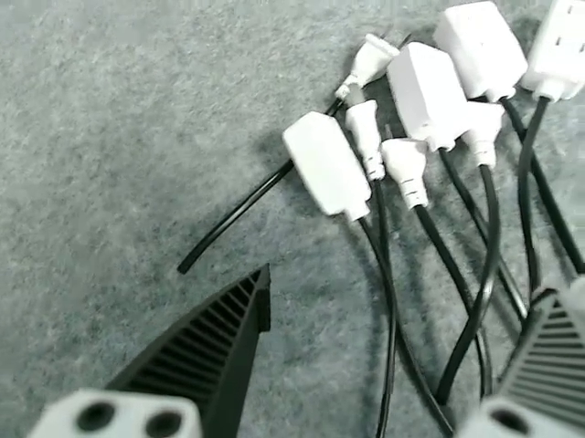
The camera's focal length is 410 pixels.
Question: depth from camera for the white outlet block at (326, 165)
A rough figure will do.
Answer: 0.20 m.

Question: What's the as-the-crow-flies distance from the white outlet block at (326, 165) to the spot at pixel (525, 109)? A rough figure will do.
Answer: 0.11 m.

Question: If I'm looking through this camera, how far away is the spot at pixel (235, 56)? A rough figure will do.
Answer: 0.26 m.

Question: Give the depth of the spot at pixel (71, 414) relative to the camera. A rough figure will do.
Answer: 0.07 m.

